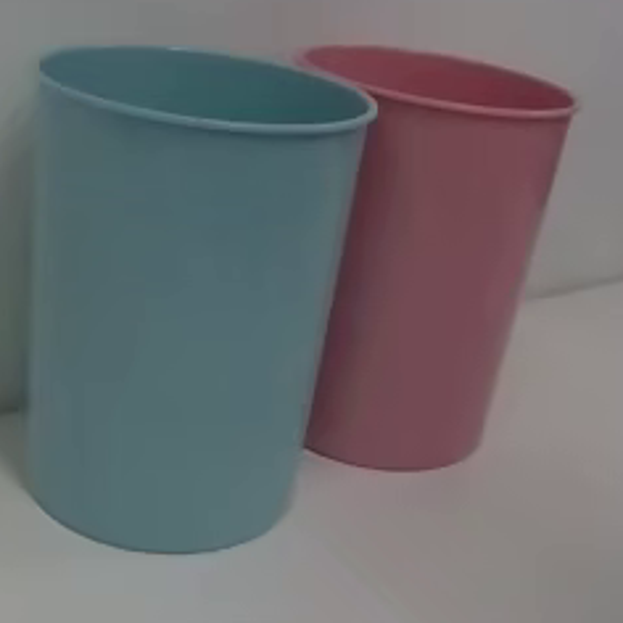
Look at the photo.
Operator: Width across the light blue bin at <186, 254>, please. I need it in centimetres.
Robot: about 14 centimetres
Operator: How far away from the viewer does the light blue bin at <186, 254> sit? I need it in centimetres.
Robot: about 44 centimetres
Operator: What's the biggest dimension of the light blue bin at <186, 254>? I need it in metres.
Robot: about 0.26 metres
